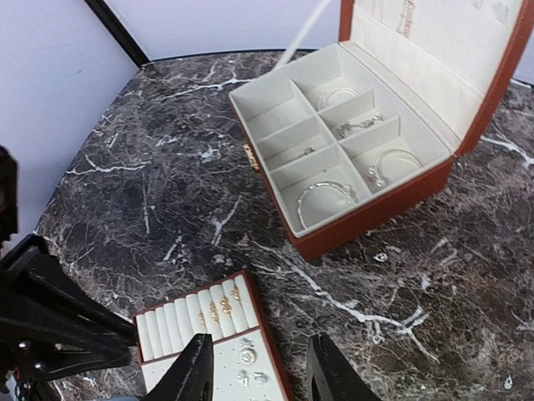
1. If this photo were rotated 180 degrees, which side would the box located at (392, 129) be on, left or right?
left
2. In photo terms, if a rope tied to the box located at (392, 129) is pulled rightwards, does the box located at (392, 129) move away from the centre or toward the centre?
away from the centre
